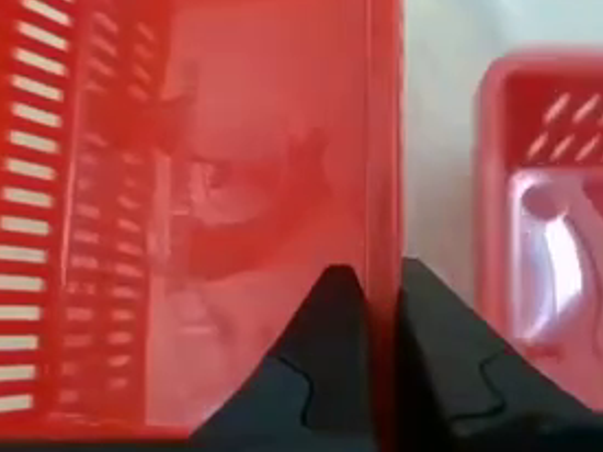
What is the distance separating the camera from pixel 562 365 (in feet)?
0.729

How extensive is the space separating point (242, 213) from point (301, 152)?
2.1cm

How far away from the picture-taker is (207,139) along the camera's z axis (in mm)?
181

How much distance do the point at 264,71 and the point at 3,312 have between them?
0.286 ft

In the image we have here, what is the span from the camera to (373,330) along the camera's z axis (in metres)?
0.088

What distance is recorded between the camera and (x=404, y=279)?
0.100 metres

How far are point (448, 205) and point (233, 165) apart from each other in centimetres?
8.7

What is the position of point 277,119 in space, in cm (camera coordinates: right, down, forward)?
(-0.6, -2.7, 17.7)

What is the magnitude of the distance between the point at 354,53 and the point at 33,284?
9.9cm

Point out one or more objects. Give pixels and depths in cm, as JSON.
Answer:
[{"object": "held basket", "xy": [126, 130], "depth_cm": 18.6}]

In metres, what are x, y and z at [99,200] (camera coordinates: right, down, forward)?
(-0.053, -0.007, 0.184)

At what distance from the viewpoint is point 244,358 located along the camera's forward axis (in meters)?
0.169

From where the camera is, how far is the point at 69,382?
17.7 cm

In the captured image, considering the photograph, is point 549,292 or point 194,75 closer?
point 194,75

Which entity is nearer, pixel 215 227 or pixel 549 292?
pixel 215 227

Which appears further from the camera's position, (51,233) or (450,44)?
(450,44)

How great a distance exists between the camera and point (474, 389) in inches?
2.70

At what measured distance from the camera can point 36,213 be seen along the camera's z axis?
0.585ft
